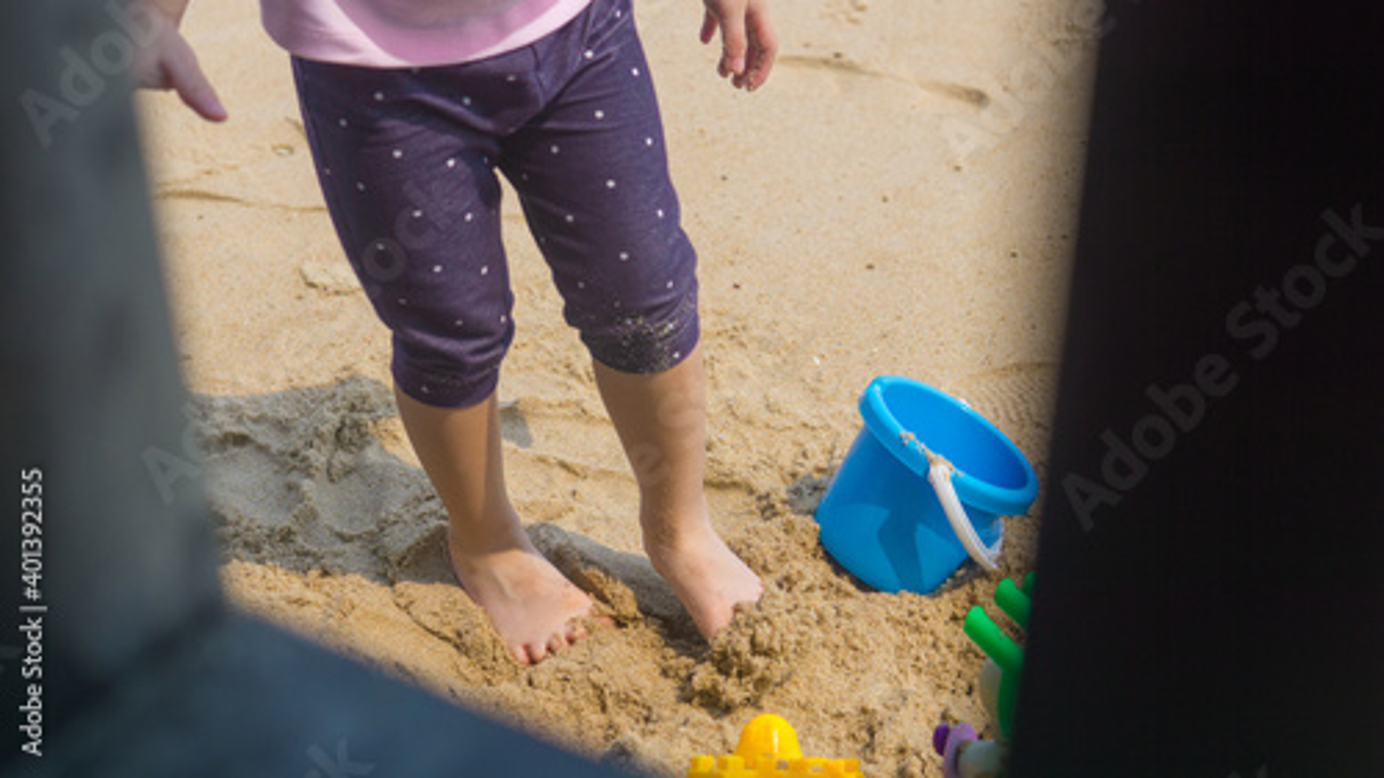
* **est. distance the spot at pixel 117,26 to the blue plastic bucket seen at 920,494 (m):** 0.70
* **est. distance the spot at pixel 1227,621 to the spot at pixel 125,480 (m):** 0.81
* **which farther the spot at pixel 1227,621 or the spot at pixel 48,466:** spot at pixel 48,466
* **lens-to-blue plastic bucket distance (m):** 1.64
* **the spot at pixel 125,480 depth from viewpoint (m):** 1.48
